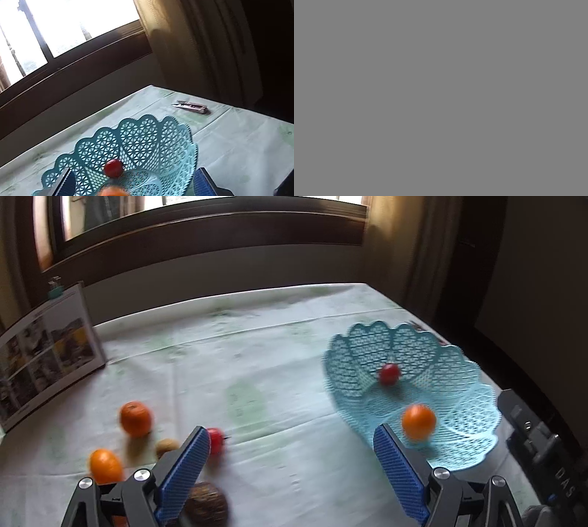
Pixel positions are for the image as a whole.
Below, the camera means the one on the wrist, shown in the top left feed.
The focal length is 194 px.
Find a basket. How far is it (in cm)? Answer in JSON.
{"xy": [166, 141], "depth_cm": 24.9}
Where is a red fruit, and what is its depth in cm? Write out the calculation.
Position in the image: (113, 168)
Edge pixels: (107, 176), (121, 161)
Size in pixels = √((121 − 107)² + (176 − 161)²) = 21 px
Physical size ≈ 2.9 cm
Depth = focal length × physical size ÷ size in pixels = 194 × 2.9 ÷ 21 = 26.8 cm
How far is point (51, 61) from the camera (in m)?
0.798
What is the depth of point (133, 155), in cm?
28.6
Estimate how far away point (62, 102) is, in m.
0.761
